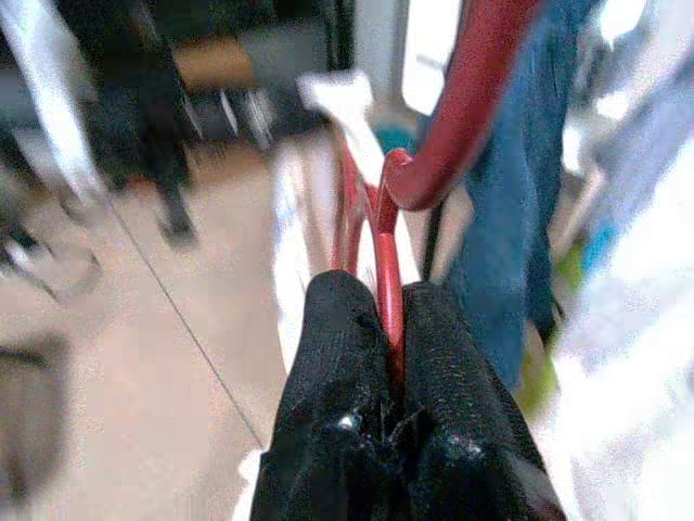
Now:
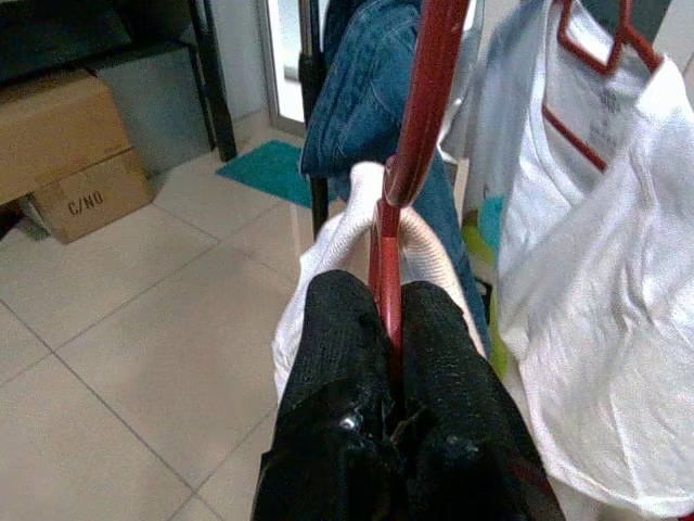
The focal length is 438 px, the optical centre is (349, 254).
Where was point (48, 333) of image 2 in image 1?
[168, 272]
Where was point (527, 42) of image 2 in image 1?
out of view
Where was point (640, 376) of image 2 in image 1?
out of view
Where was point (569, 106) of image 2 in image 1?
out of view
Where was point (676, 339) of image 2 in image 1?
out of view
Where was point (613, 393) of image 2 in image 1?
out of view
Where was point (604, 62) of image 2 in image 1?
out of view
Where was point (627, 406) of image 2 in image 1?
out of view
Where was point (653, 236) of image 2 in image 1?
out of view
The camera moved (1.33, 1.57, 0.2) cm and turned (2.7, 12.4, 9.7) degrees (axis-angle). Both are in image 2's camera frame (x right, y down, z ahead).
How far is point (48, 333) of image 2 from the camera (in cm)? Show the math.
Same point in image 1: (168, 272)
Lens distortion: small
With the camera's turn undone = (168, 272) rotated by (-2.7, -12.4, -9.7) degrees = (52, 339)
Shift in y = 339 - 333 = 6 px, too small to triangulate
Depth: about 117.3 cm
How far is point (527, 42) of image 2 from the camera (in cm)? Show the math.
Same point in image 1: out of view, so can't triangulate
Depth: about 38.5 cm
